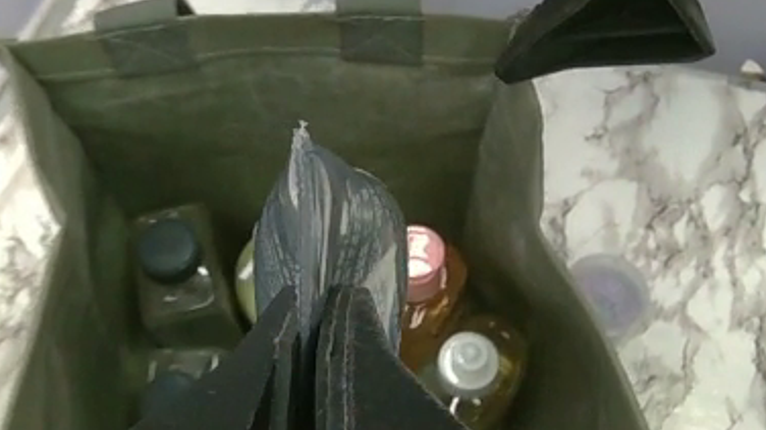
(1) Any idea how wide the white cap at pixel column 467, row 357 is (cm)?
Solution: Around 2.9 centimeters across.
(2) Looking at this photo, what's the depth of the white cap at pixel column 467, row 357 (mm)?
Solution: The depth is 395 millimeters.
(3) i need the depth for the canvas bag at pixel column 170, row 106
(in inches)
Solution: 16.4 inches or so.
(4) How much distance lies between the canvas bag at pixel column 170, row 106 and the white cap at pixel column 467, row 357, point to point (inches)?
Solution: It's about 7.8 inches.
